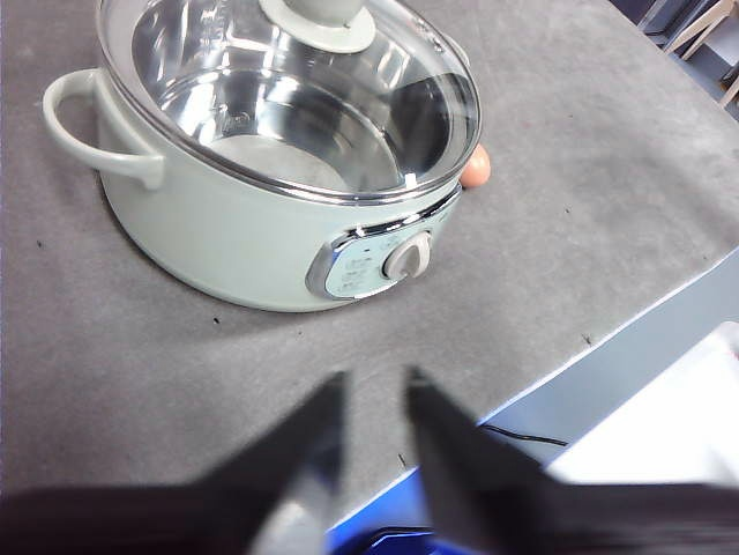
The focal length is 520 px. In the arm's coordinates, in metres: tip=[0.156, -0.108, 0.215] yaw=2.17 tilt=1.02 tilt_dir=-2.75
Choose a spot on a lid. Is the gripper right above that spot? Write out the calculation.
Lid: pixel (350, 116)
Where the gripper would land: (261, 541)
Error right in the image ≈ 0.027 m
Error up in the image ≈ 0.312 m
Image right, in the arm's axes = (cos(yaw), sin(yaw)) = (cos(2.17), sin(2.17)) = (-0.564, 0.826)
Image up, in the arm's axes = (-sin(yaw), cos(yaw)) = (-0.826, -0.564)
Move = error right · image right + error up · image up = 0.027 · (-0.564, 0.826) + 0.312 · (-0.826, -0.564) = (-0.273, -0.154) m
Goal = tip + move = (0.156, -0.108) + (-0.273, -0.154) = (-0.117, -0.262) m
Distance to move = √((-0.273)² + (-0.154)²) = 0.313 m
Lined up (within 0.02 m)? 0.313 ≥ 0.02, so no
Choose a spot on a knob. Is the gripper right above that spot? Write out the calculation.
Knob: pixel (407, 260)
Where the gripper would land: (261, 541)
Error right in the image ≈ 0.062 m
Error up in the image ≈ 0.150 m
Image right, in the arm's axes = (cos(yaw), sin(yaw)) = (cos(2.17), sin(2.17)) = (-0.564, 0.826)
Image up, in the arm's axes = (-sin(yaw), cos(yaw)) = (-0.826, -0.564)
Move = error right · image right + error up · image up = 0.062 · (-0.564, 0.826) + 0.150 · (-0.826, -0.564) = (-0.159, -0.033) m
Goal = tip + move = (0.156, -0.108) + (-0.159, -0.033) = (-0.003, -0.141) m
Distance to move = √((-0.159)² + (-0.033)²) = 0.162 m
Lined up (within 0.02 m)? 0.162 ≥ 0.02, so no
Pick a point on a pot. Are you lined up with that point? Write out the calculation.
Pot: pixel (285, 141)
Where the gripper would land: (261, 541)
Error right in the image ≈ -0.021 m, after correcting for the viewing angle (in raw pixels, the point is right of the landing spot)
Error up in the image ≈ 0.312 m
Image right, in the arm's axes = (cos(yaw), sin(yaw)) = (cos(2.17), sin(2.17)) = (-0.564, 0.826)
Image up, in the arm's axes = (-sin(yaw), cos(yaw)) = (-0.826, -0.564)
Move = error right · image right + error up · image up = -0.021 · (-0.564, 0.826) + 0.312 · (-0.826, -0.564) = (-0.246, -0.193) m
Goal = tip + move = (0.156, -0.108) + (-0.246, -0.193) = (-0.090, -0.301) m
Distance to move = √((-0.246)² + (-0.193)²) = 0.313 m
Lined up (within 0.02 m)? 0.313 ≥ 0.02, so no
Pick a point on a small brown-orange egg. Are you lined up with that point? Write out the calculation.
Small brown-orange egg: pixel (476, 174)
Where the gripper would land: (261, 541)
Error right in the image ≈ 0.170 m
Error up in the image ≈ 0.337 m
Image right, in the arm's axes = (cos(yaw), sin(yaw)) = (cos(2.17), sin(2.17)) = (-0.564, 0.826)
Image up, in the arm's axes = (-sin(yaw), cos(yaw)) = (-0.826, -0.564)
Move = error right · image right + error up · image up = 0.170 · (-0.564, 0.826) + 0.337 · (-0.826, -0.564) = (-0.374, -0.050) m
Goal = tip + move = (0.156, -0.108) + (-0.374, -0.050) = (-0.218, -0.158) m
Distance to move = √((-0.374)² + (-0.050)²) = 0.377 m
Lined up (within 0.02 m)? 0.377 ≥ 0.02, so no
